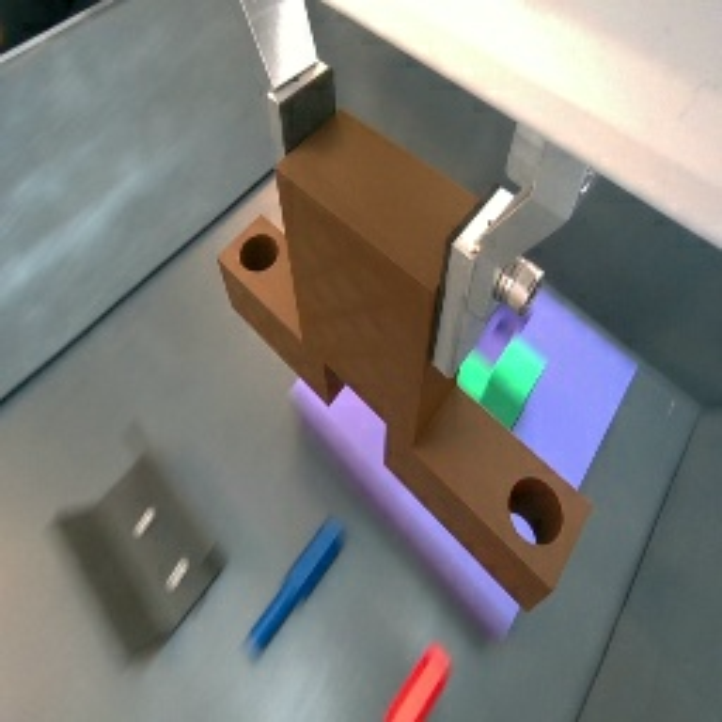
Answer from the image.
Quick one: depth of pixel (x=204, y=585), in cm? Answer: 37.6cm
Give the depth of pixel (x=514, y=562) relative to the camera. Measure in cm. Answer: 16.4cm
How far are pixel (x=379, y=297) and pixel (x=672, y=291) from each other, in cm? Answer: 43.5cm
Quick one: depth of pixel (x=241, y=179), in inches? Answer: 22.5in
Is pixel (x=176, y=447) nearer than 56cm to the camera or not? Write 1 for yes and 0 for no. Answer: 1
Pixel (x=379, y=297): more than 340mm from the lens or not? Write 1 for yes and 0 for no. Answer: 0
